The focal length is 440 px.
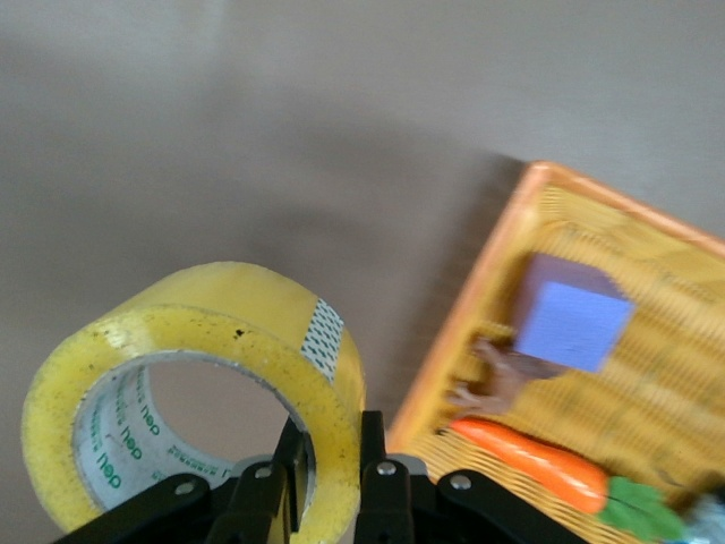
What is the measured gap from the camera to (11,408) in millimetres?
528

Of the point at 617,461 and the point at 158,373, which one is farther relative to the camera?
the point at 158,373

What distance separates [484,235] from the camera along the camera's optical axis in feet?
1.22

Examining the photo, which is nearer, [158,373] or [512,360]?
[512,360]

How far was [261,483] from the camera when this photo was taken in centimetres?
11.2

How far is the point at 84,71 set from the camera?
404 mm

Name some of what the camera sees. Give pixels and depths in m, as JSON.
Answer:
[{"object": "tape", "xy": [205, 374], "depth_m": 0.462}, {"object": "toy carrot", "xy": [534, 459], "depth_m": 0.393}]

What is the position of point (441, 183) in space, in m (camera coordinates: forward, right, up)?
(0.367, 0.064, 0.076)

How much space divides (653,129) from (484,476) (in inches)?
12.87

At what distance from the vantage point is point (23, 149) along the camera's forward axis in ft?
1.42

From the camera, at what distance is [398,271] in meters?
0.39

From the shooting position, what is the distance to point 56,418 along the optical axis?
13.2cm

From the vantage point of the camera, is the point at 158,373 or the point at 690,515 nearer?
the point at 690,515

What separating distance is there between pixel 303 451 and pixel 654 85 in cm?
35.4

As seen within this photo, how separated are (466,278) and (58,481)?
314mm

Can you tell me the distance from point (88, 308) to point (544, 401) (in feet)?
1.56

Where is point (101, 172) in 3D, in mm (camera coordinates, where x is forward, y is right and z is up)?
(427, -260, 99)

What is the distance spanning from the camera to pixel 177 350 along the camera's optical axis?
12.5 centimetres
